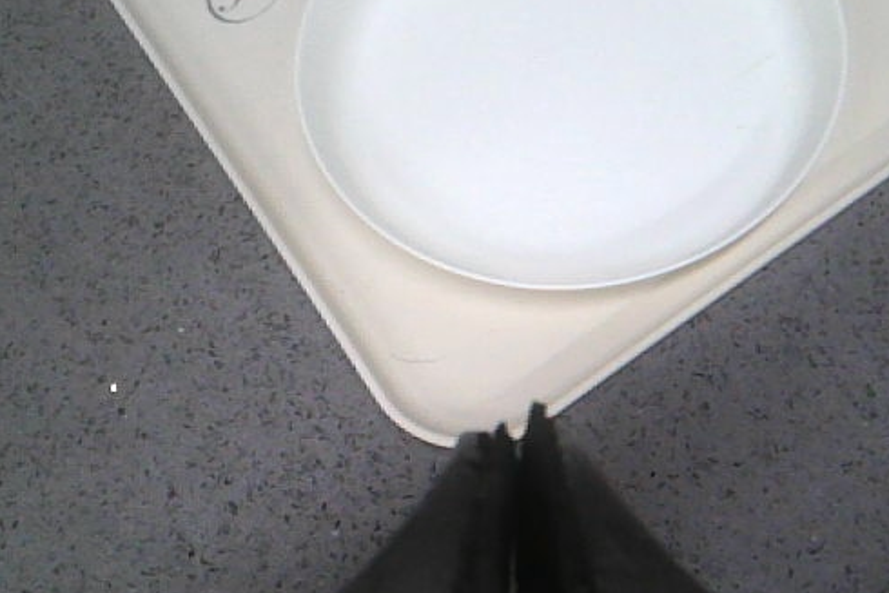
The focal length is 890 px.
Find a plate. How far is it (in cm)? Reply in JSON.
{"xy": [561, 91], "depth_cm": 31.6}
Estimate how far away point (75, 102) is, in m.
0.34
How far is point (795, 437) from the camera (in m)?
0.26
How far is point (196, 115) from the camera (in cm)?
31.3
